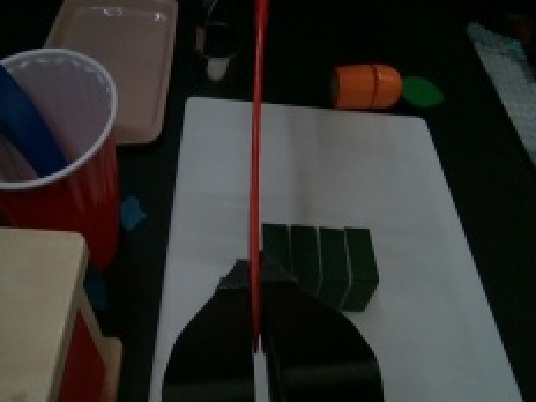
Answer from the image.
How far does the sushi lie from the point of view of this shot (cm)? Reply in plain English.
24.5 centimeters.
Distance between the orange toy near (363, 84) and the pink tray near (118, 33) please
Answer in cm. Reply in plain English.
I get 27.9 centimeters.
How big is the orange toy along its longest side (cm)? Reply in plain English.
My estimate is 7.2 centimeters.
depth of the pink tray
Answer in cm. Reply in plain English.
Close to 41.2 centimeters.
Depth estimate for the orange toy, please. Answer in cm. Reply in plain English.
I'd say 36.7 centimeters.
